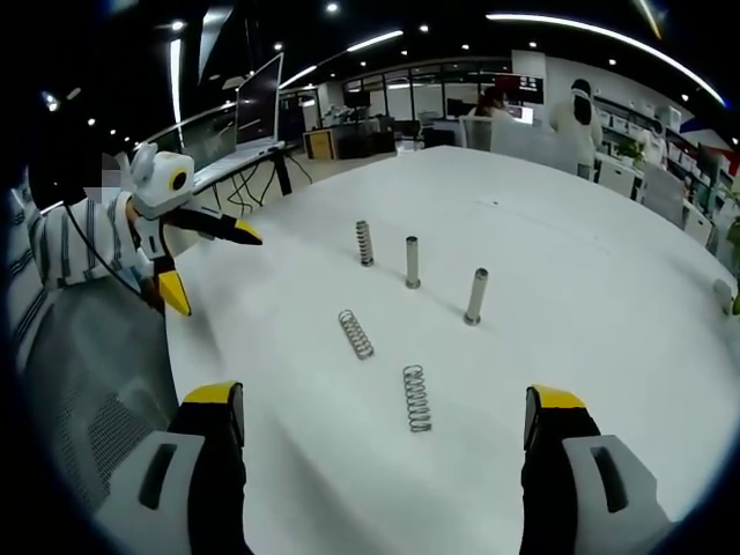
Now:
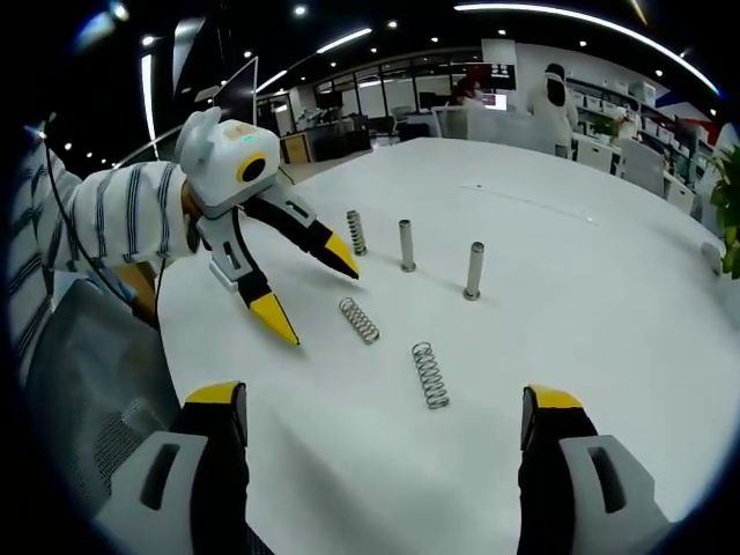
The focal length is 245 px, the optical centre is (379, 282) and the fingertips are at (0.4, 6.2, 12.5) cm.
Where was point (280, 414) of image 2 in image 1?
[277, 414]
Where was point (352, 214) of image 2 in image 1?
[361, 225]
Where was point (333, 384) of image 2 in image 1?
[325, 394]
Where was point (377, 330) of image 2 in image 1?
[371, 346]
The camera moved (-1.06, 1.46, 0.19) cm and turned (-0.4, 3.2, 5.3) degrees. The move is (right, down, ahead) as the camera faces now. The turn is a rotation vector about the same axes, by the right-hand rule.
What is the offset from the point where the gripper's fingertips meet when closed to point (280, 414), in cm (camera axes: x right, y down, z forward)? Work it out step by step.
Match in image 1: (277, 414)
Lens distortion: too large to triangulate
Depth by eye ≈ 16.1 cm
Right of the camera ≈ -7.8 cm
Down from the camera ≈ 10.4 cm
From the fingertips = (right, down, depth) - fingertips = (-7.8, 10.4, 16.1) - (0.4, 6.2, 12.5) = (-8.2, 4.2, 3.6) cm
Between the fingers? no
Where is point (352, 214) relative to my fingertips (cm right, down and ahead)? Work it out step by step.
Match in image 1: (361, 225)
Lens distortion: too large to triangulate
Depth by eye ≈ 27.2 cm
Right of the camera ≈ -3.2 cm
Down from the camera ≈ -7.8 cm
From the fingertips = (right, down, depth) - fingertips = (-3.2, -7.8, 27.2) - (0.4, 6.2, 12.5) = (-3.6, -14.0, 14.7) cm
Between the fingers? no
